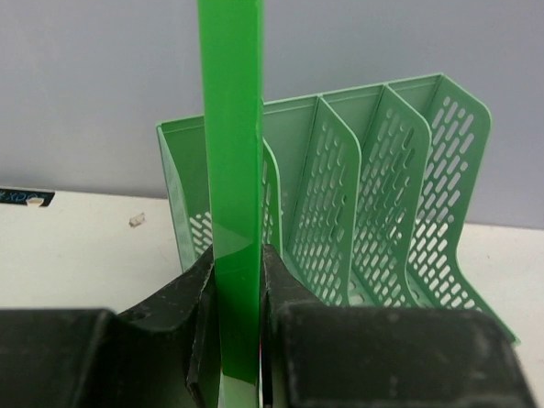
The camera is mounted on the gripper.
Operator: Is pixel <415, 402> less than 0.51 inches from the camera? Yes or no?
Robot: No.
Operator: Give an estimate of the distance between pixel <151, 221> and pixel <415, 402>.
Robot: Approx. 23.1 inches.
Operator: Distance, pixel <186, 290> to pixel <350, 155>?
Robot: Approx. 10.5 inches.
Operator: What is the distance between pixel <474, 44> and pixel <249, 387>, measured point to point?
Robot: Approx. 17.9 inches.
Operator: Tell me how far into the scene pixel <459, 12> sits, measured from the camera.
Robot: Approx. 15.5 inches.
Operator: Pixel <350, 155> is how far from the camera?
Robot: Approx. 13.1 inches.
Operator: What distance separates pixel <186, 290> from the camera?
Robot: Approx. 3.6 inches.
